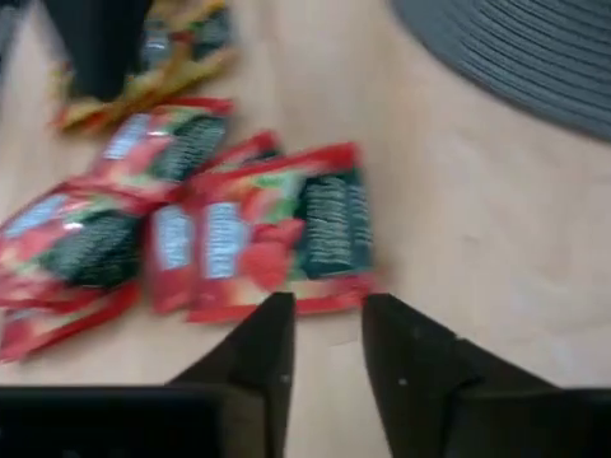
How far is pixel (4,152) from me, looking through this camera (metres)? 0.273 metres
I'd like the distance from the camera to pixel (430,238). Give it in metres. 0.149 metres
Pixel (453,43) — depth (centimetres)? 17.9 centimetres
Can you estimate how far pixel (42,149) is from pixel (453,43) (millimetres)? 247 millimetres
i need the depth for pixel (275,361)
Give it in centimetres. 6.7 centimetres
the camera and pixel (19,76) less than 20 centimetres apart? No
